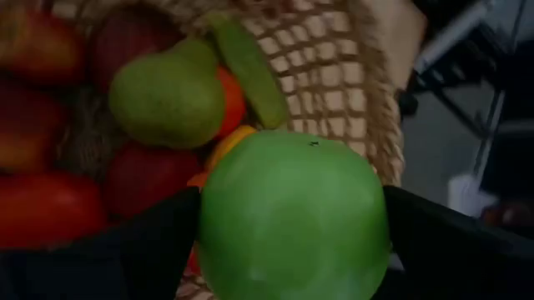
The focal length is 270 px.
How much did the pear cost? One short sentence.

I can't tell the pear's price from a photo.

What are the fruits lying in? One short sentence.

They are lying in a woven basket.

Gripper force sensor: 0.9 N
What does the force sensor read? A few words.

It reads 0.9 N.

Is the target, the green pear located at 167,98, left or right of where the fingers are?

Left

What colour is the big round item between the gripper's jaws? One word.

Green

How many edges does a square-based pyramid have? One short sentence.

A square-based pyramid has eight edges.

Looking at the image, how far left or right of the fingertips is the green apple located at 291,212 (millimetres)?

Left 3 mm

